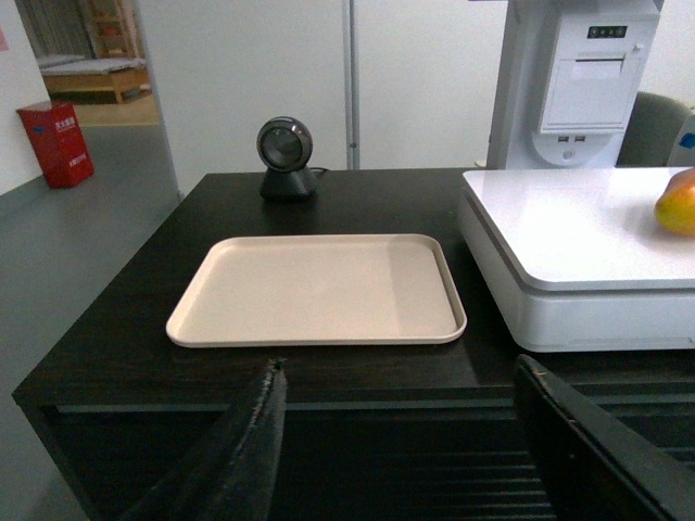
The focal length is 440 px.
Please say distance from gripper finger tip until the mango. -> About 41.1cm
